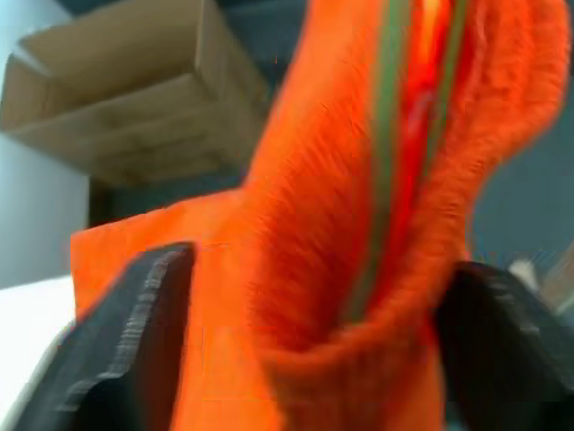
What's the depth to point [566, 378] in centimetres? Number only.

6.2

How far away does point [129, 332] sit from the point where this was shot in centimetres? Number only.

6.5

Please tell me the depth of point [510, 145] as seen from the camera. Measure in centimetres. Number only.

8.3

